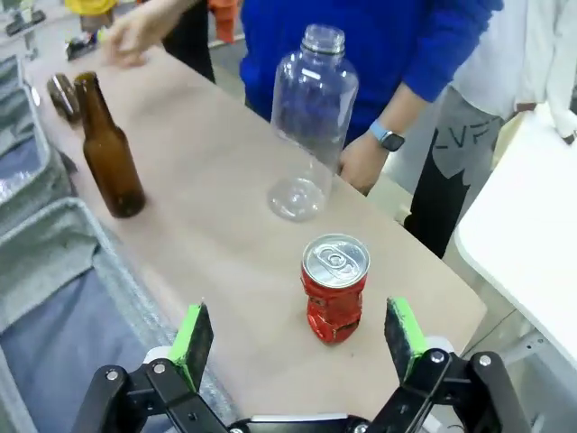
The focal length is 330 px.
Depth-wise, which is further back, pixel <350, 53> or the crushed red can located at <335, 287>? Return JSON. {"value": "pixel <350, 53>"}
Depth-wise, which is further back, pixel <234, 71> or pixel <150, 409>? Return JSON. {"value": "pixel <234, 71>"}
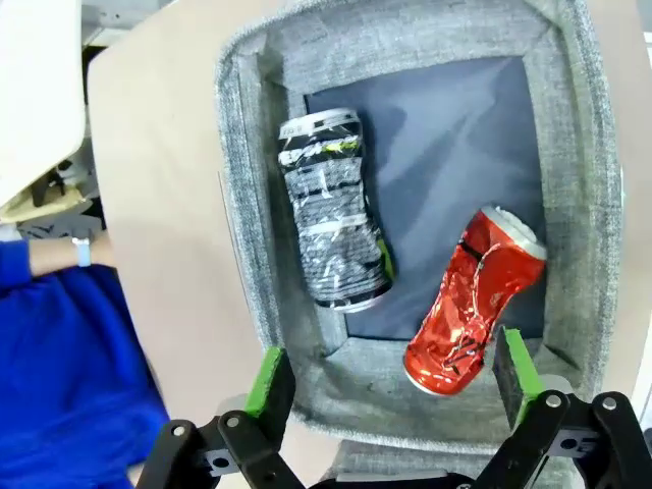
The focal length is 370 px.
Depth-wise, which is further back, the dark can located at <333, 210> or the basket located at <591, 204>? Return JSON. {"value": "dark can"}
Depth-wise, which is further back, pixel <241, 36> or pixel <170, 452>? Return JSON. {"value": "pixel <241, 36>"}
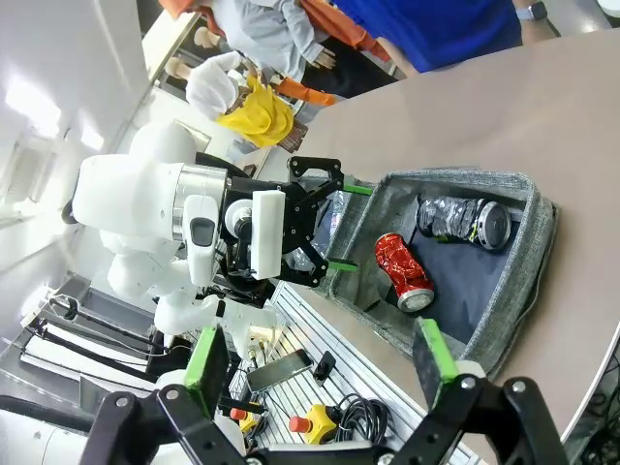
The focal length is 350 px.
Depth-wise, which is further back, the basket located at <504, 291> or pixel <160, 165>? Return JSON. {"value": "pixel <160, 165>"}
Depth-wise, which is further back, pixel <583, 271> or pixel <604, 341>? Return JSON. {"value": "pixel <583, 271>"}
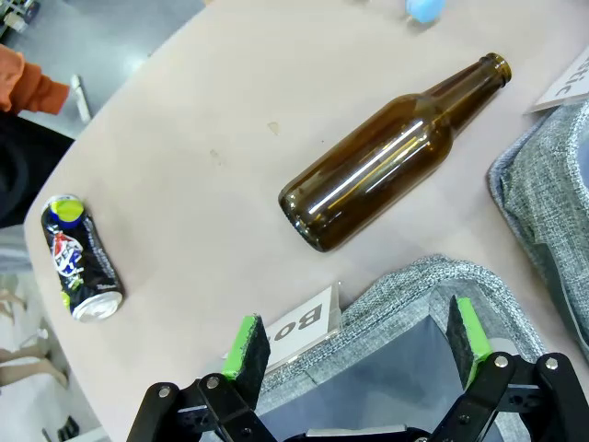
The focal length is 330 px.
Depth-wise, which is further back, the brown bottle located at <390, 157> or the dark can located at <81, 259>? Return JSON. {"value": "dark can"}
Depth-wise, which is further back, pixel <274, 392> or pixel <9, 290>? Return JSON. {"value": "pixel <9, 290>"}
